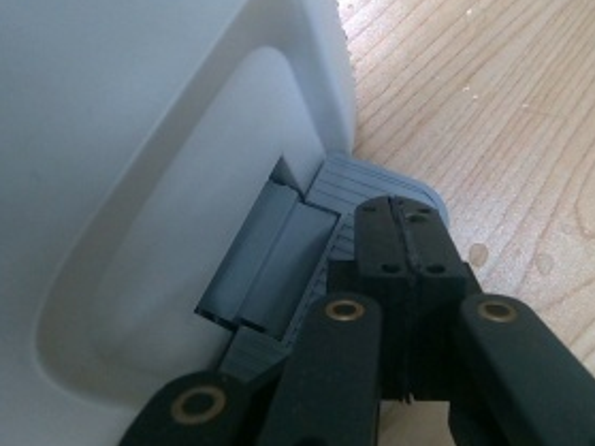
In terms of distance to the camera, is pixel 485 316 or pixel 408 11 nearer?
pixel 485 316

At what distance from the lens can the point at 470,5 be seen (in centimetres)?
15.7

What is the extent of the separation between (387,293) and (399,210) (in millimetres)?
24

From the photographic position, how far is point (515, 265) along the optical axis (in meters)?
0.12

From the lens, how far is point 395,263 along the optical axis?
7.7 cm

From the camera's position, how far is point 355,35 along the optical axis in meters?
0.16

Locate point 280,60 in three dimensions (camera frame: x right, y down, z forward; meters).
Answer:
(-0.003, -0.034, 0.096)

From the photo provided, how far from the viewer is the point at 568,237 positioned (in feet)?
0.37

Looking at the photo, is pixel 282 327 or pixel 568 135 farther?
pixel 568 135

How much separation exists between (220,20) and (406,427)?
9.3cm

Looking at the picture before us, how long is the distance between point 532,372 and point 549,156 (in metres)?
0.09

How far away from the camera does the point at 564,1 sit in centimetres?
14.7

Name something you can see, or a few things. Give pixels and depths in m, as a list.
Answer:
- white bin [86,169]: 0.054 m
- grey ribbed pedal [363,184]: 0.111 m

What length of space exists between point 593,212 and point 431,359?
7.2cm

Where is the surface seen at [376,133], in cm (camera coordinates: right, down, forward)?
(2.5, -2.8, 14.3)

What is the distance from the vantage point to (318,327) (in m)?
0.07

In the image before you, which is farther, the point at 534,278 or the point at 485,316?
the point at 534,278

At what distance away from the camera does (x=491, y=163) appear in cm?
12.9
